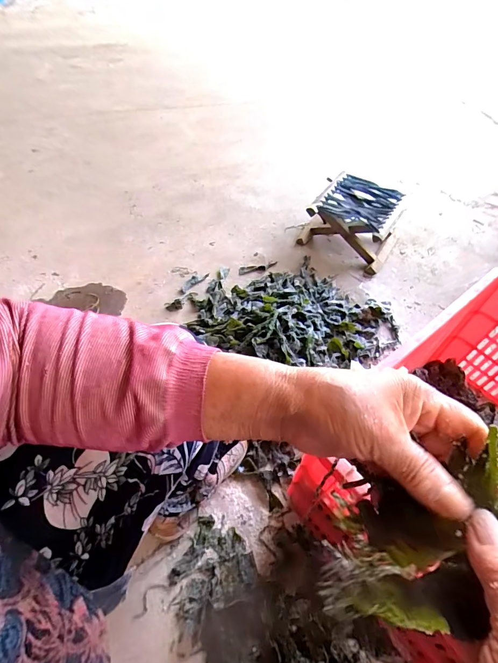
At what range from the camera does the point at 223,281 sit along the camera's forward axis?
3.115 feet

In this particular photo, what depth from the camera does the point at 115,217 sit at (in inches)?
42.51

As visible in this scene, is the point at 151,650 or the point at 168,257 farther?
the point at 168,257

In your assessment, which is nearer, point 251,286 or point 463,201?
point 251,286

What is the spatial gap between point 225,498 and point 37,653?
0.443m

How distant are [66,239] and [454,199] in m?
1.361

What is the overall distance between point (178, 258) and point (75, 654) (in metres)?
0.877

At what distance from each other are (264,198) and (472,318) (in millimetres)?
784

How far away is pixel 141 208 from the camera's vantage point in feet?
3.918

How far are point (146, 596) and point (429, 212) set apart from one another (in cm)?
137.2

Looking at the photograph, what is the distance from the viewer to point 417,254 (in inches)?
43.19

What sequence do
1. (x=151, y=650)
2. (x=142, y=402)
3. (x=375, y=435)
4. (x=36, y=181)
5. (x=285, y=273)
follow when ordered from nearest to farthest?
(x=375, y=435) → (x=142, y=402) → (x=151, y=650) → (x=285, y=273) → (x=36, y=181)

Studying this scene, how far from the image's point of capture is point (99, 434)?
0.726 ft

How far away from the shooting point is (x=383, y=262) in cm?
104.7

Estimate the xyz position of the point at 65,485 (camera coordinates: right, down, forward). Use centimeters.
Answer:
(-14.5, 12.2, 27.8)

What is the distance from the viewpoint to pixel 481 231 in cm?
120.6

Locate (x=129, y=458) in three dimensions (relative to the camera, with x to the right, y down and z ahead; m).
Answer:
(-0.097, 0.103, 0.283)

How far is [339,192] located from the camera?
103.2 cm

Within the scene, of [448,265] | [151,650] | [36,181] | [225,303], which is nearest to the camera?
[151,650]

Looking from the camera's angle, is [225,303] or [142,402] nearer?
[142,402]

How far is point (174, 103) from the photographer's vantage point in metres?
1.634

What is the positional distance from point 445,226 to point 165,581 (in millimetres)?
1295

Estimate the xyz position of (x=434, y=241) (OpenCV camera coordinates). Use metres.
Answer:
(0.613, -0.298, 1.160)
